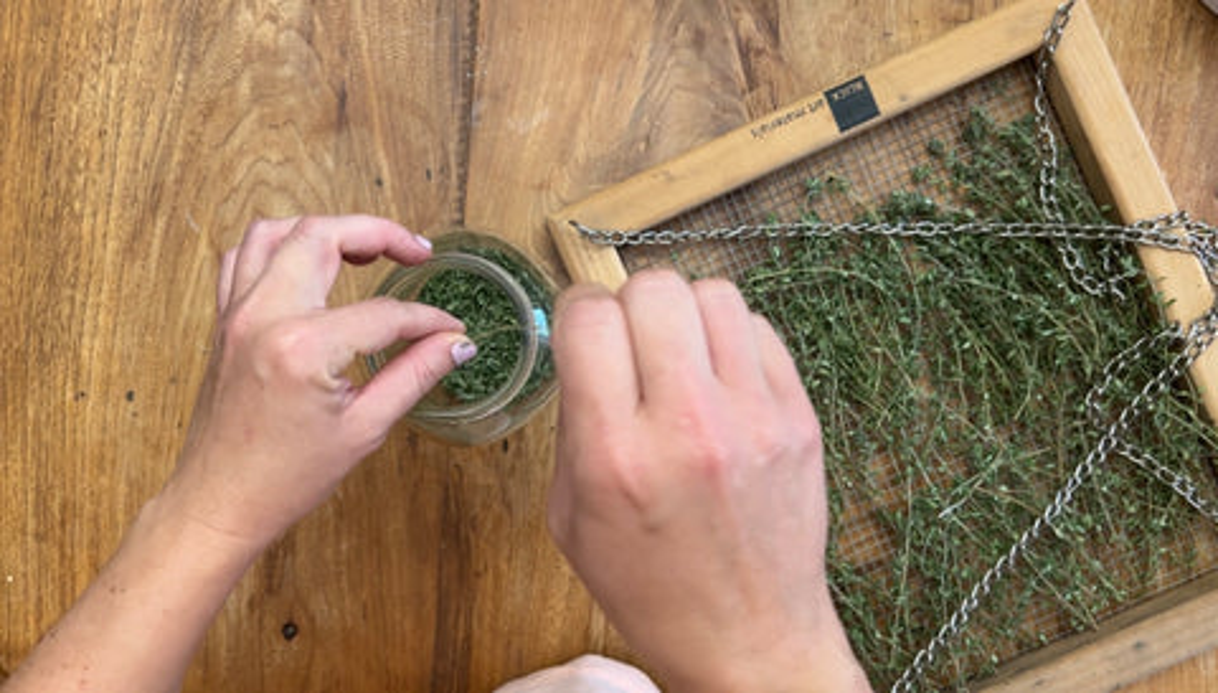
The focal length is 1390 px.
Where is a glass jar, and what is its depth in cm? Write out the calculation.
Position in the image: (491, 326)
Edges: (473, 232), (491, 440)
Apparent size = √((491 - 473)² + (440 - 232)²) = 209 px
True size ≈ 9.0 cm
Depth = focal length × true size / apparent size = 1390 × 9.0 / 209 = 59.9 cm
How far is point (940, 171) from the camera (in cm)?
63.1
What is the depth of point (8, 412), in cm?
64.9
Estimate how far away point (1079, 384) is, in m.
0.626
